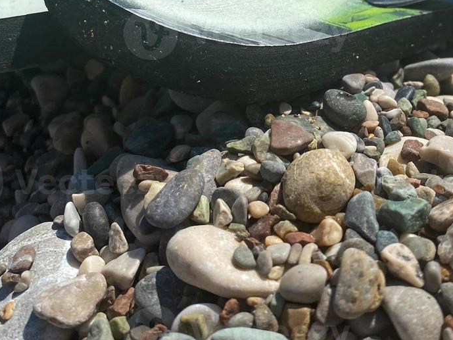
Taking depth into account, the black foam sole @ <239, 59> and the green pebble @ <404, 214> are 9.1 cm apart.
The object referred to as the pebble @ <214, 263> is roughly 3.9 cm long.
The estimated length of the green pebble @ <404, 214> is 1.9 cm.
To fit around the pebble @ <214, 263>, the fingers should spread 2.2 cm.
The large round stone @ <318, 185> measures 2.5 cm across.
